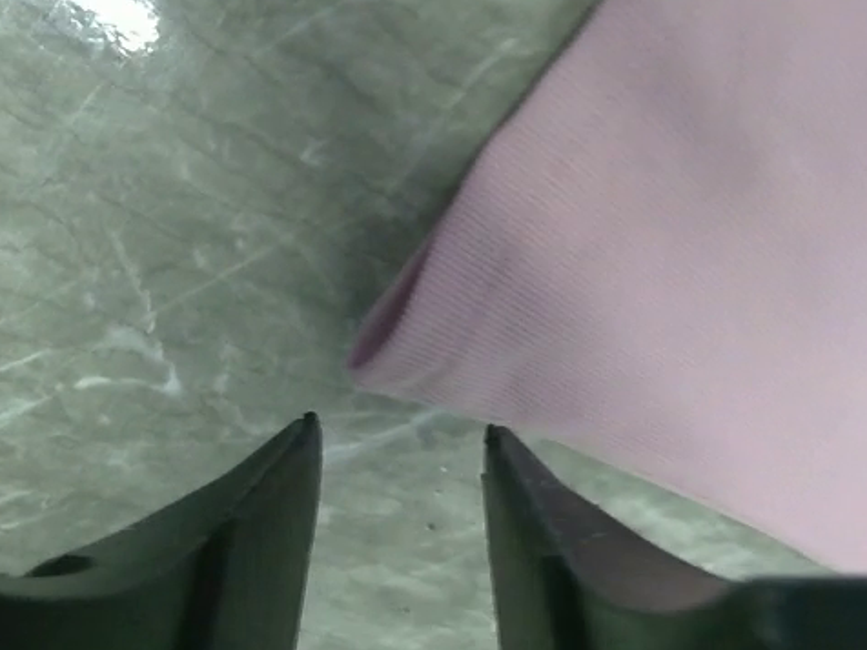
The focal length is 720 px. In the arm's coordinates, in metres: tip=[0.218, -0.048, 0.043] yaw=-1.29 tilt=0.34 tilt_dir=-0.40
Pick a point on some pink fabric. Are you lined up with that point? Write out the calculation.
Pink fabric: pixel (720, 266)
Going straight down, the gripper lands at: (374, 338)
Error right in the picture ≈ 0.092 m
Error up in the picture ≈ 0.011 m
Picture right, in the arm's axes = (cos(yaw), sin(yaw)) = (cos(-1.29), sin(-1.29)) = (0.277, -0.961)
Picture up, in the arm's axes = (-sin(yaw), cos(yaw)) = (0.961, 0.277)
Move = error right × picture right + error up × picture up = 0.092 × (0.277, -0.961) + 0.011 × (0.961, 0.277) = (0.036, -0.085) m
Goal = tip + move = (0.218, -0.048) + (0.036, -0.085) = (0.254, -0.133) m
Distance to move = √(0.036² + (-0.085)²) = 0.092 m
Lined up (within 0.02 m)? 0.092 ≥ 0.02, so no
